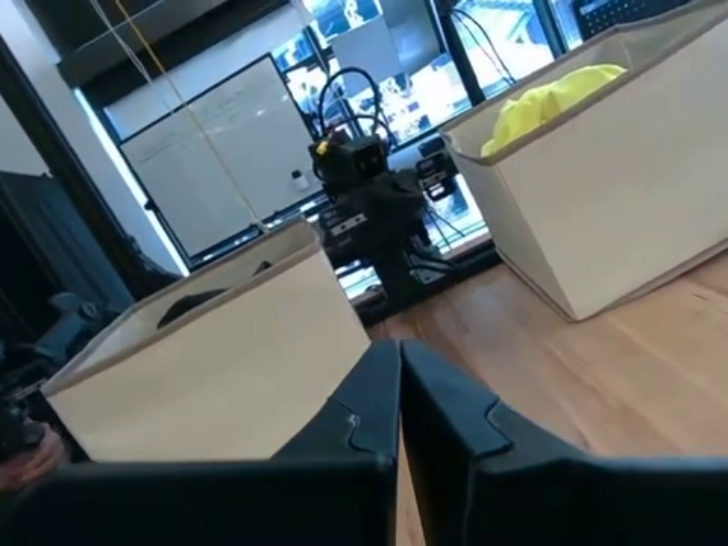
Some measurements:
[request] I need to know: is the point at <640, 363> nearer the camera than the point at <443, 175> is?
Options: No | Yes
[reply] Yes
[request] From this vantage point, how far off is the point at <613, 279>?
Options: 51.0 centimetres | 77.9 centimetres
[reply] 51.0 centimetres
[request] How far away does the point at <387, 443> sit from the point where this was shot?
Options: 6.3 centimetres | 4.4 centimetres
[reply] 6.3 centimetres
